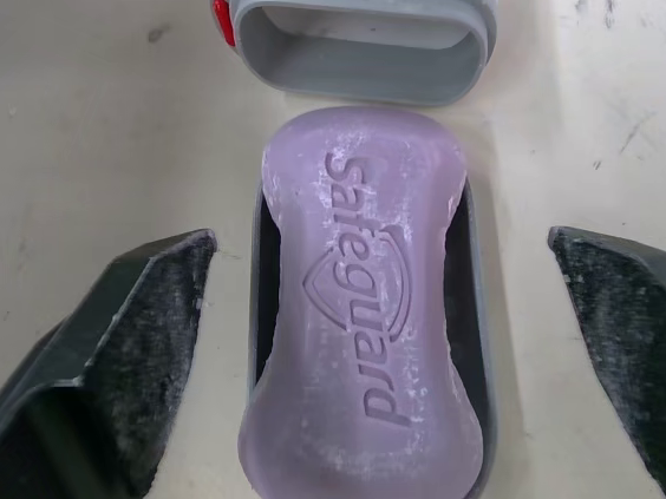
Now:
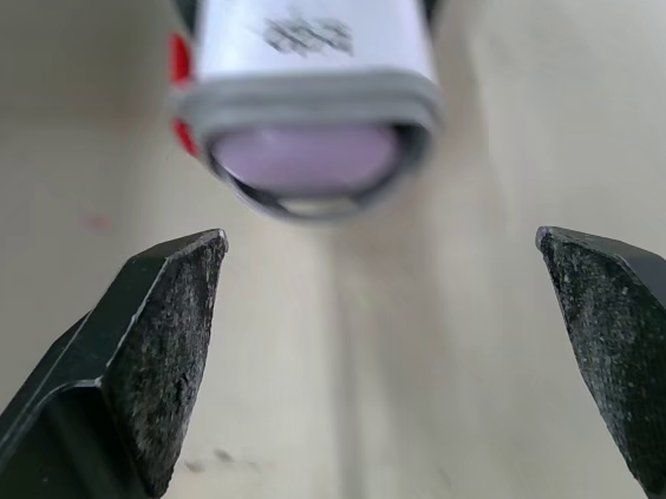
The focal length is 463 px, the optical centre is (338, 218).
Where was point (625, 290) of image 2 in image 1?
on the gripper
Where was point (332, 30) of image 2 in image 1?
moved
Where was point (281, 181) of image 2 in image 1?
moved
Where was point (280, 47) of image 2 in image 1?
moved
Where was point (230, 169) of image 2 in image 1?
moved
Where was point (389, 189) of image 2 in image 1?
moved
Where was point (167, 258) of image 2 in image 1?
on the gripper
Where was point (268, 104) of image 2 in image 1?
moved
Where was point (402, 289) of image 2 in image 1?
[520, 459]
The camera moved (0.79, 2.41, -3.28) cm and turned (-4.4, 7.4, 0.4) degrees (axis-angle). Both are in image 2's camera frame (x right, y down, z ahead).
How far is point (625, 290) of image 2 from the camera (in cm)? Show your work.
Same point in image 1: it moves with the camera, so can't triangulate
Depth by eye: about 7.2 cm
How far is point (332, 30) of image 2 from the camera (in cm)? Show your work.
Same point in image 1: it moved, so can't triangulate
Depth by eye: about 9.6 cm
